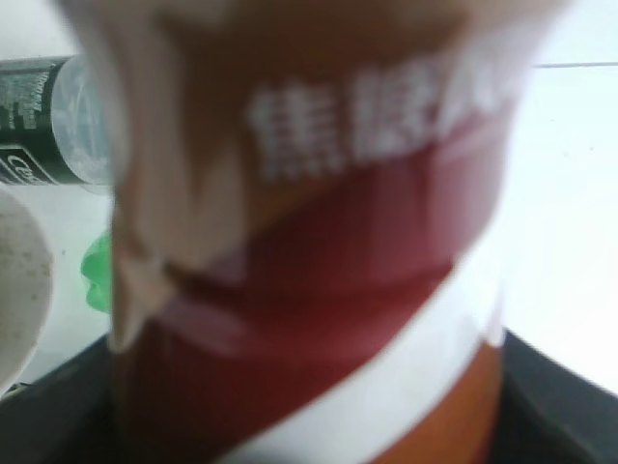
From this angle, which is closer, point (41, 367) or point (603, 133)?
point (41, 367)

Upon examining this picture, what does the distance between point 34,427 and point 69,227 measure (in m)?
0.270

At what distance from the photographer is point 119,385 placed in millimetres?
74

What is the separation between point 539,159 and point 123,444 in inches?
16.20

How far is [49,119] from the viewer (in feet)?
0.569

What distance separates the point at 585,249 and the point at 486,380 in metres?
0.371

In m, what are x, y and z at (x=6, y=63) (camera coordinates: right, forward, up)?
(-0.119, 0.186, 0.059)

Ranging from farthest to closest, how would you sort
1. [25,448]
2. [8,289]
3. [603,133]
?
[603,133] > [8,289] > [25,448]

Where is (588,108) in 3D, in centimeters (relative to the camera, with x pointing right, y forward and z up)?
(23.3, 40.1, 8.8)

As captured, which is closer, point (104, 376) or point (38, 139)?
point (104, 376)

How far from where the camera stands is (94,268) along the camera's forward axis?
315 mm

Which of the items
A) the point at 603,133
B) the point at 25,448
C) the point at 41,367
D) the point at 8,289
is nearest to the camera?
the point at 25,448

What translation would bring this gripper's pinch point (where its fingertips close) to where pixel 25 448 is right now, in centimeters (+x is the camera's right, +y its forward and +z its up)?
(-3.3, -6.4, -0.3)

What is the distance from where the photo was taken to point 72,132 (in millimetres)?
177

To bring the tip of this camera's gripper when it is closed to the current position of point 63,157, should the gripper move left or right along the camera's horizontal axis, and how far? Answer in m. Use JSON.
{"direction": "left", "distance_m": 0.092}

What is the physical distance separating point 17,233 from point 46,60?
6.6 centimetres

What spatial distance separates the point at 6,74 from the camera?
18.1 centimetres

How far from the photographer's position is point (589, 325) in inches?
15.10

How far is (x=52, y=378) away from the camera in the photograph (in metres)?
0.076

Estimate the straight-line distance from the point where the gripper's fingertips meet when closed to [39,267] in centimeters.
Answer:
11.2

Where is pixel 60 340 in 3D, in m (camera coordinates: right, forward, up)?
(-0.155, 0.296, -0.078)

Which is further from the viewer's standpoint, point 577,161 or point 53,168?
point 577,161

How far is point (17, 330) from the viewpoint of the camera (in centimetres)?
17.1

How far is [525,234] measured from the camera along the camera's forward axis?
39.8 centimetres

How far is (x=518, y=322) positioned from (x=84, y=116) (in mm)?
354

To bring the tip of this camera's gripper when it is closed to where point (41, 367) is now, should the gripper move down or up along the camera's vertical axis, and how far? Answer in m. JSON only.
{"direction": "down", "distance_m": 0.065}

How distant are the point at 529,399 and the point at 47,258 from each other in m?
0.165
